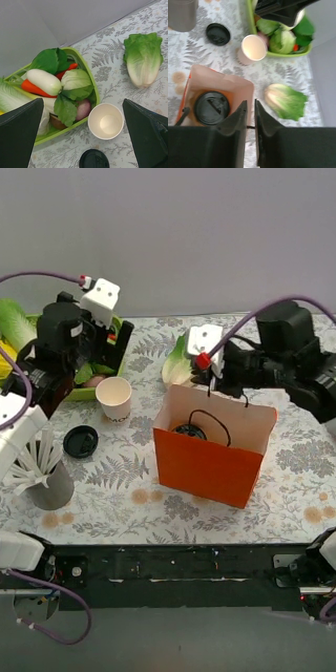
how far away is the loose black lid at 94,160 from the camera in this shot Approximately 404 millimetres
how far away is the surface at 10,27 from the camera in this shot Approximately 452 millimetres
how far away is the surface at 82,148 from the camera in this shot Approximately 431 millimetres
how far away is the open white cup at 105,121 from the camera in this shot Approximately 393 millimetres
